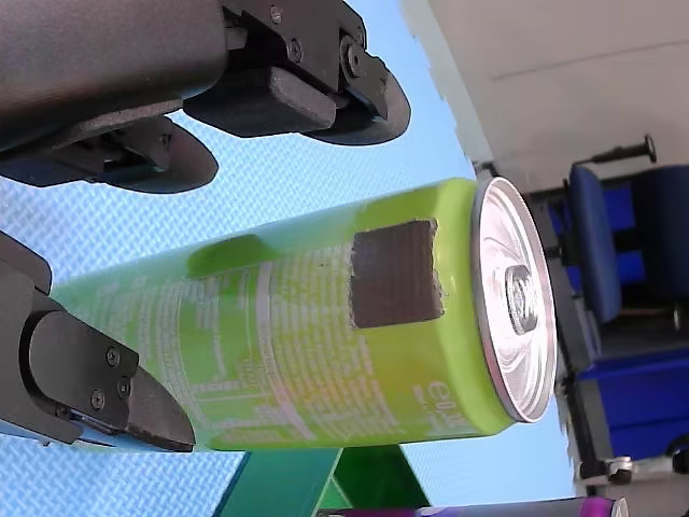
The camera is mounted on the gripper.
1. Is point 543,39 nearer the camera than point 430,418, or is it the reverse?
Point 430,418
2. Tell me how far into the scene point 665,273 sits, measured from the camera.
2.16 meters
3. Can you tell how far point 463,111 is from the camera?
2.47 meters
4. Point 596,180 and point 665,273: distance?
0.42 meters
5. I need to know: is point 596,180 over 5 meters from the camera? Write 1 for yes and 0 for no.
0
6. Tell me the distance from the viewpoint to point 525,30.
2.25 meters
7. Depth estimate for point 591,284, please.
2.03 meters
